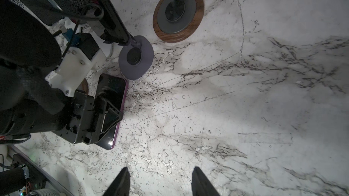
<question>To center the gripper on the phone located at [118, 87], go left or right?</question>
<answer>Left</answer>
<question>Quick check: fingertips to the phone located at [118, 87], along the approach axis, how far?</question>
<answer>19.6 centimetres</answer>
